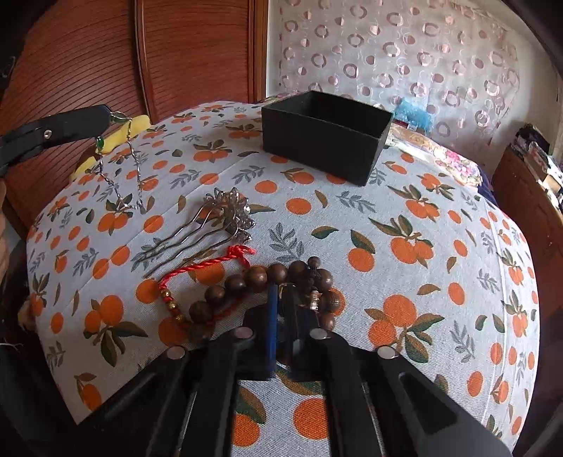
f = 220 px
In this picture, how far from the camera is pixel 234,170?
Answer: 22 centimetres
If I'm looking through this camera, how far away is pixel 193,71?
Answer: 74 centimetres
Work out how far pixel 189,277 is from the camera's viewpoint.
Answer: 14 centimetres
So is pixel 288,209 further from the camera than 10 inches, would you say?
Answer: nope
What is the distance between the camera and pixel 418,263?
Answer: 15 centimetres
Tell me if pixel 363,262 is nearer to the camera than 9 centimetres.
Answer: nope
